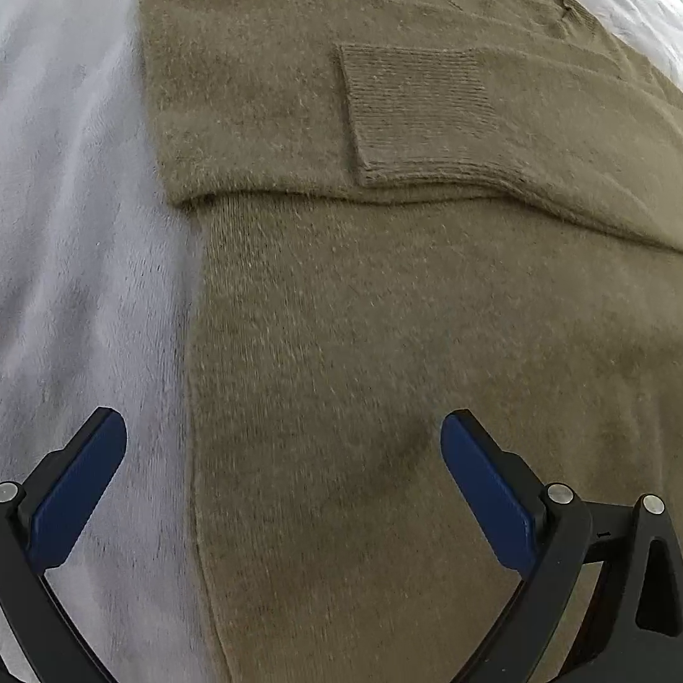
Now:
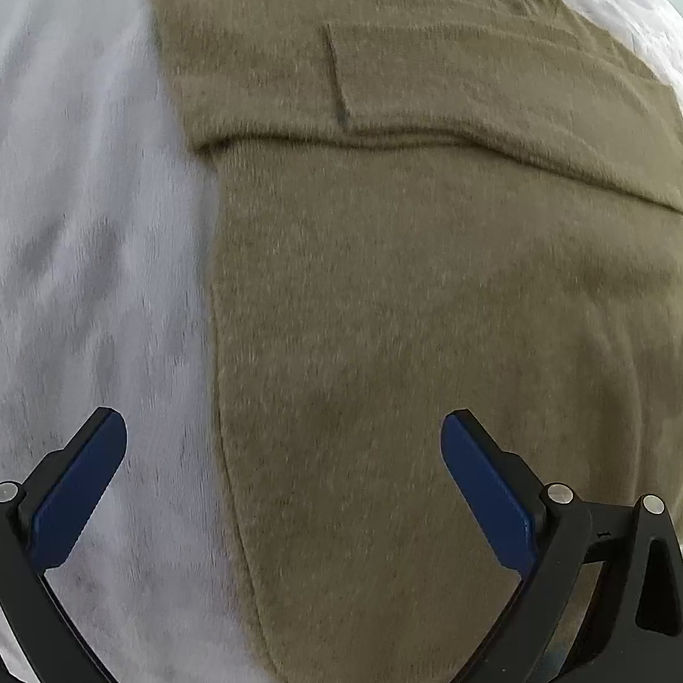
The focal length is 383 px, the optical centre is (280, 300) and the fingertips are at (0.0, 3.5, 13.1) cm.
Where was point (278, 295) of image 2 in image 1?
[266, 394]
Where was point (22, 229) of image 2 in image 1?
out of view
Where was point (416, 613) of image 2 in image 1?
out of view
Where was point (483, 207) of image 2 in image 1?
[517, 279]
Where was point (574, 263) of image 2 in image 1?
[613, 344]
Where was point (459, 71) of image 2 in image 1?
[494, 106]
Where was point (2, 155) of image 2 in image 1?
out of view
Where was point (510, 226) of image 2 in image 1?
[546, 304]
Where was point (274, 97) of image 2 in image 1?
[271, 140]
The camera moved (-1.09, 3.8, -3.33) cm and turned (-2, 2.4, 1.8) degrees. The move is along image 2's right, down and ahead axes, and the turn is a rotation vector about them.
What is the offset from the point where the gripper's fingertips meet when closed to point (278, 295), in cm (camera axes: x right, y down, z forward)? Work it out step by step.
Match in image 1: (266, 394)
Lens distortion: small
With the camera's turn undone = (266, 394) rotated by (2, -2.4, -1.8) degrees = (253, 381)
Shift in y = 381 − 295 = 86 px
Pixels from centre = 381 − 300 = 81 px
Depth = (focal length × move down − pixels from centre × move ahead) ÷ shift = (383 × 3.8 − 81 × (-3.33)) ÷ 86 = (1455.4 − (-269.73)) ÷ 86 = 1725.13 ÷ 86 = 20.1 cm
Right of the camera = (x − centre x) × depth ÷ focal length = (278 − 280) × 20.1 ÷ 383 = -0.1 cm
Down from the camera = (y − centre y) × depth ÷ focal length = (295 − 300) × 20.1 ÷ 383 = -0.3 cm
From the fingertips = (right, down, depth) − fingertips = (-0.1, -0.3, 20.1) − (0.0, 3.5, 13.1) = (-0.1, -3.8, 7.0) cm
Is that point where the fingertips would close? no
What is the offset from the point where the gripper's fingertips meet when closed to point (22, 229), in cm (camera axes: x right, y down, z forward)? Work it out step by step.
Match in image 1: out of view, so can't triangulate
Depth by eye ≈ 19.9 cm
Right of the camera ≈ -16.4 cm
Down from the camera ≈ -4.5 cm
From the fingertips = (right, down, depth) − fingertips = (-16.4, -4.5, 19.9) − (0.0, 3.5, 13.1) = (-16.4, -8.0, 6.8) cm
Is that point where the fingertips would close? no
